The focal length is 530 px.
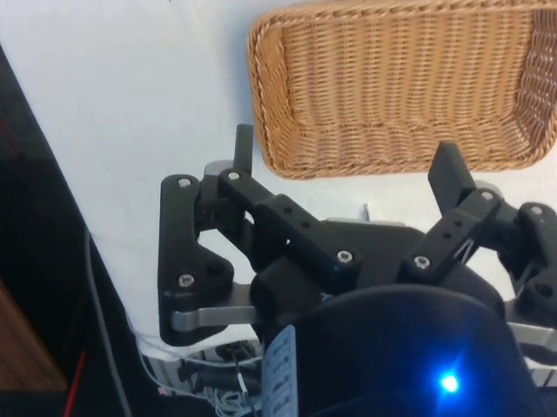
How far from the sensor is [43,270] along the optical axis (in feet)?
4.45

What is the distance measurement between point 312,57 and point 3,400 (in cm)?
97.6

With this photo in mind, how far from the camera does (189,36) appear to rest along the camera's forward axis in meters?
0.52

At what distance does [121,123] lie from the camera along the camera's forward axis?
1.961 feet

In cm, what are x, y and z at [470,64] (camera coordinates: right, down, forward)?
(18.9, -15.2, 53.0)

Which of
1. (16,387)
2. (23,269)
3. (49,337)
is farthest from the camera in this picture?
(23,269)

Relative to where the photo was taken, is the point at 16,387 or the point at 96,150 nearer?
the point at 96,150

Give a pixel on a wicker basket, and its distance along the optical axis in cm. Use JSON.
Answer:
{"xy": [392, 83], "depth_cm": 54.3}

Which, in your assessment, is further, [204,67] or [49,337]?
[49,337]

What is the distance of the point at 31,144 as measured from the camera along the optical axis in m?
1.59

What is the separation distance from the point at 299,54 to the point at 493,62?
0.19 metres

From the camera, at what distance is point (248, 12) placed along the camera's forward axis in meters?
0.51

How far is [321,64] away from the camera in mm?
526

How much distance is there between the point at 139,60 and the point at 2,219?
1.15 meters

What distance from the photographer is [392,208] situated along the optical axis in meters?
0.69

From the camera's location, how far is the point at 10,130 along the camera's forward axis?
1555 mm

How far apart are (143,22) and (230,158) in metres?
0.18

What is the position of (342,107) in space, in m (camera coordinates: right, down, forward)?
(0.066, -0.118, 0.563)
